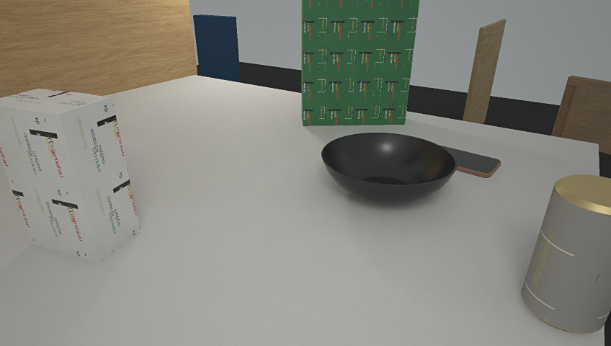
From the camera, how far is the bowl located at 388,166 (centimetres)? Return JSON.
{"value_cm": 60.8}
Camera distance of the can located at 573,256 (centimetres)? Return JSON.
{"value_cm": 30.8}
whats closer to the camera the point at 475,249 or the box located at 68,171
Return JSON.
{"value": "box located at 68,171"}
